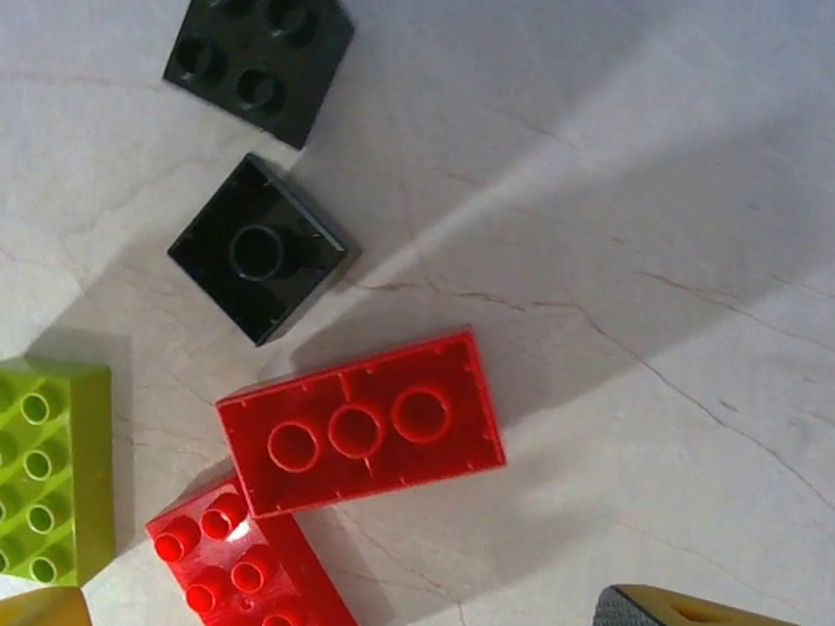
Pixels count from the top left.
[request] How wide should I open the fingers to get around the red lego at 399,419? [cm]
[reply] 3.1 cm
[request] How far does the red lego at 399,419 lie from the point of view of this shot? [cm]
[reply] 14.5 cm
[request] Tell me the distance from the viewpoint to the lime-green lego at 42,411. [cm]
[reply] 17.1 cm
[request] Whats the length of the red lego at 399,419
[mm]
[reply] 63 mm
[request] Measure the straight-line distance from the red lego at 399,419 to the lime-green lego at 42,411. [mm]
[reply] 99 mm
